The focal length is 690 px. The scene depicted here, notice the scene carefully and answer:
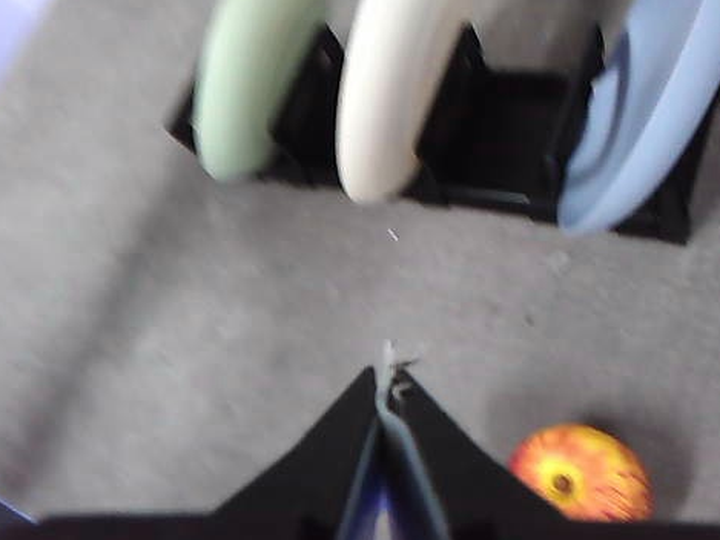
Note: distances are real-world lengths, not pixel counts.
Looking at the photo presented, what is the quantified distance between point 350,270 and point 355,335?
54mm

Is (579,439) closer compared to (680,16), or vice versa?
(579,439)

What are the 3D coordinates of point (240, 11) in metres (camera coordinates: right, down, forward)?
(-0.076, -0.166, 0.443)

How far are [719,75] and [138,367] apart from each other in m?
0.48

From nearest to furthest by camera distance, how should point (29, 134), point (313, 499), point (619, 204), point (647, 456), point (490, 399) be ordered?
point (313, 499), point (619, 204), point (647, 456), point (490, 399), point (29, 134)

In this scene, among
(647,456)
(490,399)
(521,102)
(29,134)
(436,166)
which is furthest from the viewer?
(29,134)

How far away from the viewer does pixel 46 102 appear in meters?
0.83

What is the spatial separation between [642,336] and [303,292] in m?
0.25

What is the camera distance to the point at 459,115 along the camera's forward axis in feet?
1.68

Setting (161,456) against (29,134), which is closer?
(161,456)

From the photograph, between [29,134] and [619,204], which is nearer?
[619,204]

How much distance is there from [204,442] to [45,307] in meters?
0.26

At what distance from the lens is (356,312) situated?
51.1cm

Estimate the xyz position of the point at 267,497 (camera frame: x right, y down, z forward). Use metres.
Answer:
(-0.011, 0.027, 0.084)

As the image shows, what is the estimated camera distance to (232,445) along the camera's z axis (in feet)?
1.68

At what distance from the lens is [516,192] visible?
465 mm

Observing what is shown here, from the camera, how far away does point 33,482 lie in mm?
592

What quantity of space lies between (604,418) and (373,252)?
206 millimetres

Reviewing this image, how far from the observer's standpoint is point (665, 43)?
0.41m

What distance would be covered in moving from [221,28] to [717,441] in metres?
0.38

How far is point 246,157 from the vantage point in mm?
521

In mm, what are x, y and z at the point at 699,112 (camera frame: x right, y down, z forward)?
(149, -69, 298)

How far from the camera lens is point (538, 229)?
473 mm
